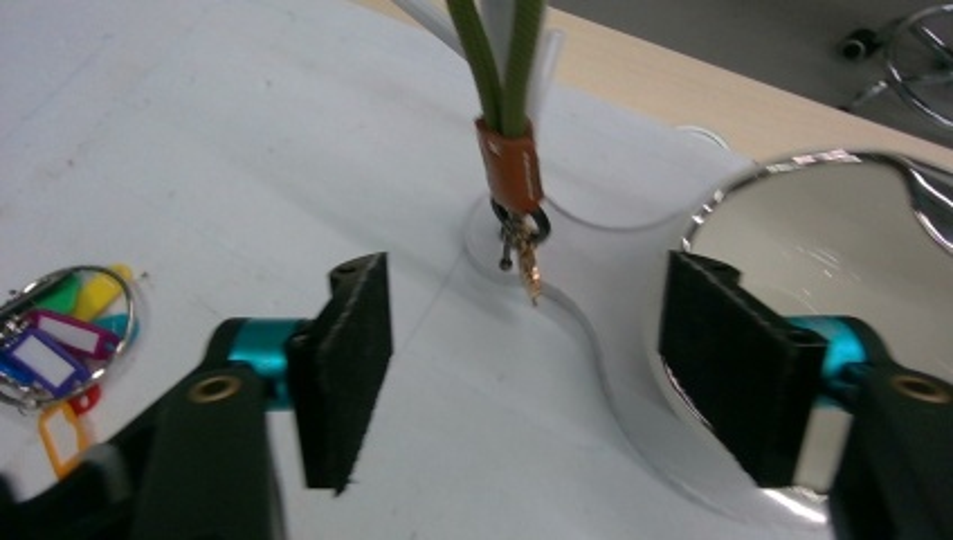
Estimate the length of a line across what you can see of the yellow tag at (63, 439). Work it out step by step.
Physical size ~ 2.3 cm
Edges: (46, 448), (84, 429)
Size in the image = sqrt((84 - 46)**2 + (448 - 429)**2) = 42 px
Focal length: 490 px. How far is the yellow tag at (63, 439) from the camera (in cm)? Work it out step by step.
Depth = focal length * physical size / size in the image = 490 * 2.3 / 42 = 26.8 cm
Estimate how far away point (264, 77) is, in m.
0.35
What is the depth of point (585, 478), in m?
0.24
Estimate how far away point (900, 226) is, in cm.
17.9
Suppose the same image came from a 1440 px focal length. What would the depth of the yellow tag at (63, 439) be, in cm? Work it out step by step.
Depth = focal length * physical size / size in the image = 1440 * 2.3 / 42 = 78.9 cm
